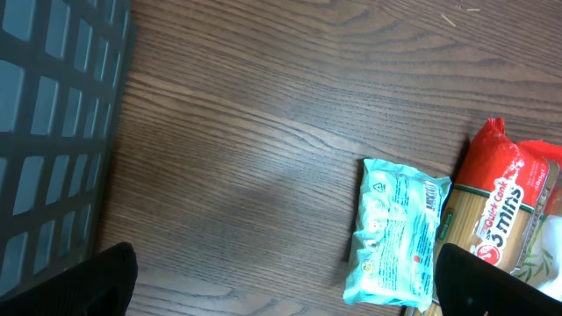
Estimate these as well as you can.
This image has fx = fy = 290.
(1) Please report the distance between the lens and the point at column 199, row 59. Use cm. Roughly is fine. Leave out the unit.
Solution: 26
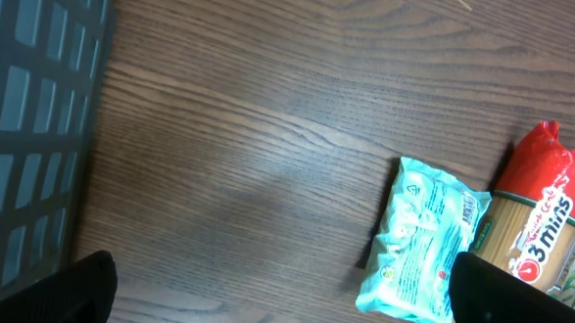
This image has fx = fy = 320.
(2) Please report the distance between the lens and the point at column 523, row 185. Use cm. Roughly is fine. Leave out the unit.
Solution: 26
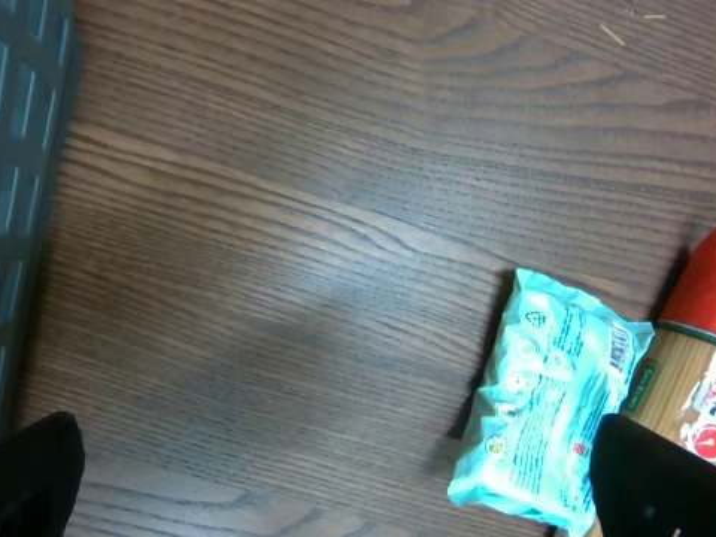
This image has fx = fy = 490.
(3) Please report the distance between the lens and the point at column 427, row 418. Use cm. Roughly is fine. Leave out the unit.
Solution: 27
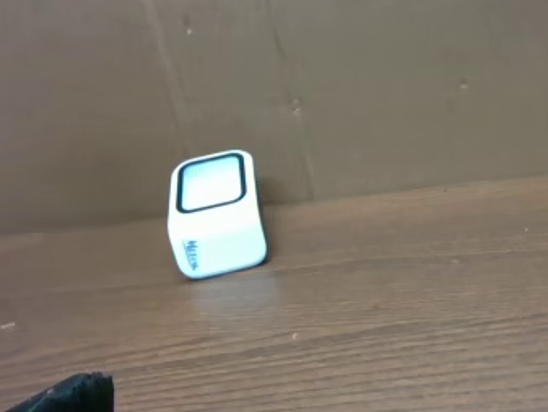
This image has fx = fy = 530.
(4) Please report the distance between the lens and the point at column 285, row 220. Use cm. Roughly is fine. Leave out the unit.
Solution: 63
